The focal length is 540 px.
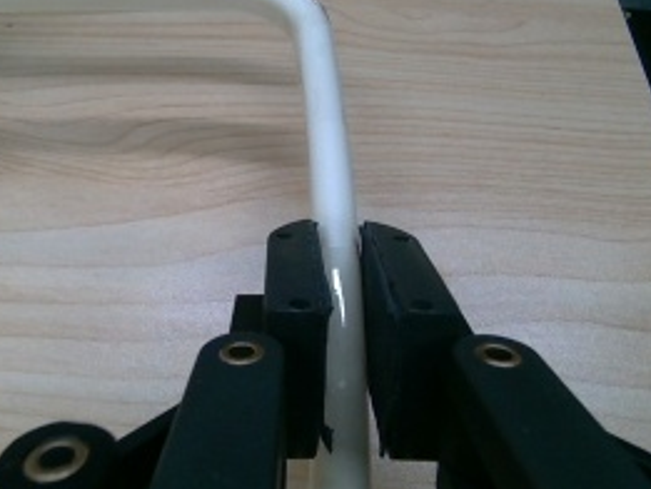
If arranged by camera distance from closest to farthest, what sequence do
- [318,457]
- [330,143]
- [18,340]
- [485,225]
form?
[318,457], [330,143], [18,340], [485,225]

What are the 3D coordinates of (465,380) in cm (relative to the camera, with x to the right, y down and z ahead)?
(1.7, 1.6, 6.7)

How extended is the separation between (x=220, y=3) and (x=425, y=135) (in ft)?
0.254

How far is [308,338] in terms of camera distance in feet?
0.248

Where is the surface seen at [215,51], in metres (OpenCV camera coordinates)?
(-0.041, -0.073, 0.199)

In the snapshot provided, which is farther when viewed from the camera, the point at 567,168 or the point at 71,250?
the point at 567,168

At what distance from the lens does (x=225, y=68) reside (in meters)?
0.194

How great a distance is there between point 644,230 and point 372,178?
82 millimetres

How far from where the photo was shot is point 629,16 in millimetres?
1275

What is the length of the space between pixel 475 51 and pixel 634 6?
1.407 meters

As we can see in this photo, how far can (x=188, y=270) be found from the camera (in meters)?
0.151

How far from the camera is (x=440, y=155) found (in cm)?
17.7

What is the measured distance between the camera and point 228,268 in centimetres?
15.2

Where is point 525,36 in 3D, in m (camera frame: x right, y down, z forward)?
(0.077, -0.081, 0.212)

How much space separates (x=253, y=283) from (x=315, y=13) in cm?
7.6

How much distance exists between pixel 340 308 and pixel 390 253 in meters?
0.013

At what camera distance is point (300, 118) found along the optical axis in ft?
0.601

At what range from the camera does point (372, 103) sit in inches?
7.42

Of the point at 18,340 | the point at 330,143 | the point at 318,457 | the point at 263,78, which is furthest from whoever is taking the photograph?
the point at 263,78

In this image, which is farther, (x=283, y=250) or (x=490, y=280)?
(x=490, y=280)

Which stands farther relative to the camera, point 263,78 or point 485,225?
point 263,78

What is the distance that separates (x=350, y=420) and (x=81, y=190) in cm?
11.9

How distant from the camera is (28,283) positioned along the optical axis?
14.6 cm
